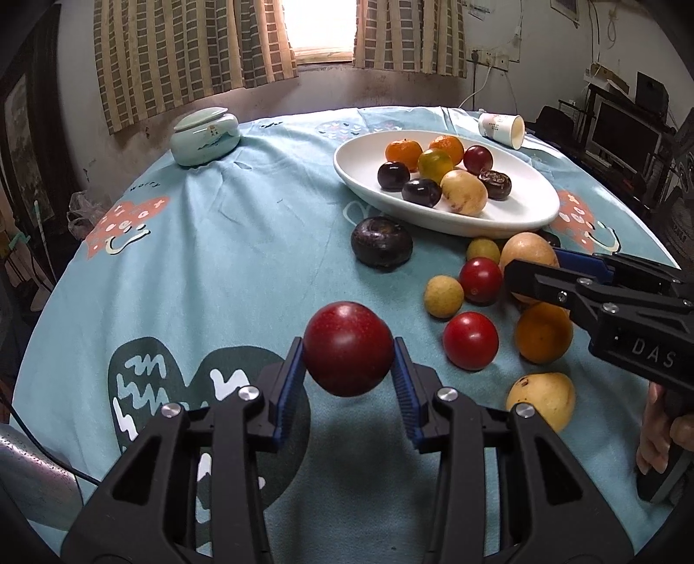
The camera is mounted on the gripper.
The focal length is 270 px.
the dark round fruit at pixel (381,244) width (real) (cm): 5
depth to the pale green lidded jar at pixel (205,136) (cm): 36
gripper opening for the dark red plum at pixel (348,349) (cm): 4
